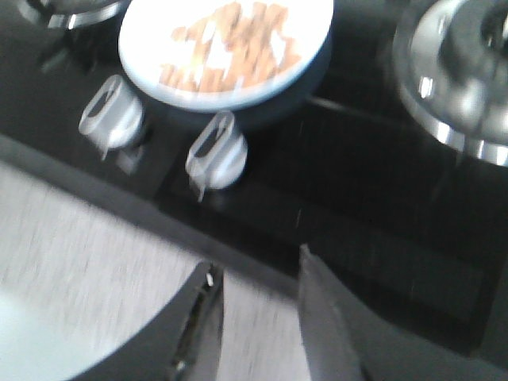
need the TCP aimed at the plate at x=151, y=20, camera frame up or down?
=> up
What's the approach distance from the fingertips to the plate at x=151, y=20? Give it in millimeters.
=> 295
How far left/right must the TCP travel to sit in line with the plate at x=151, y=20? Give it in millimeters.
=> left 98
